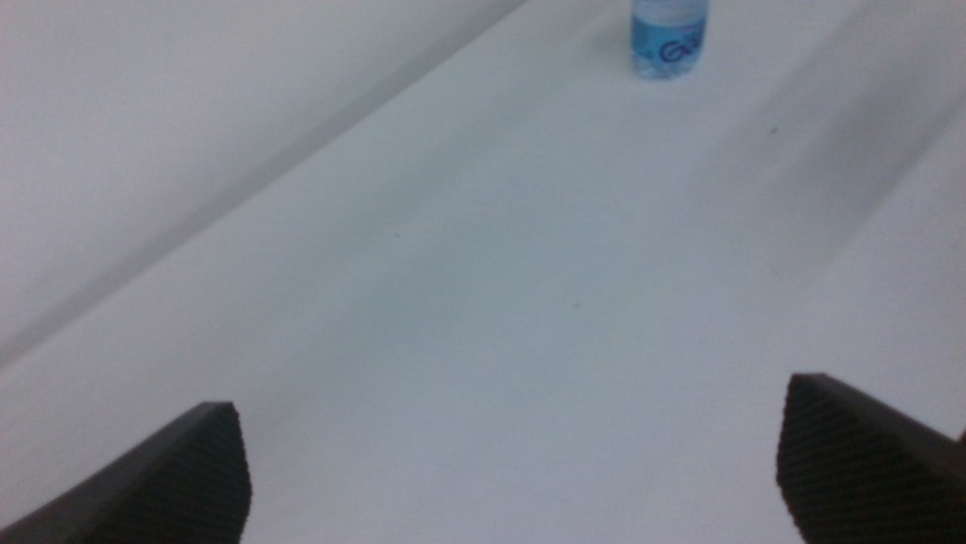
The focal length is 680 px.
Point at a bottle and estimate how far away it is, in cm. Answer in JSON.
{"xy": [658, 52], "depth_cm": 58.9}
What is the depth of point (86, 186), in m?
0.553
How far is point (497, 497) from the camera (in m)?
0.423
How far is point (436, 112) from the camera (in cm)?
61.7
